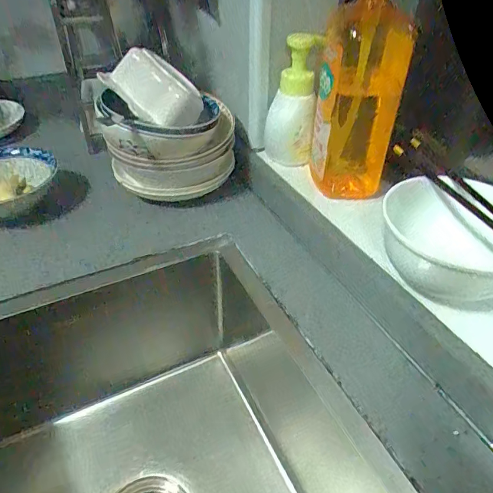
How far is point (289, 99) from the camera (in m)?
0.51
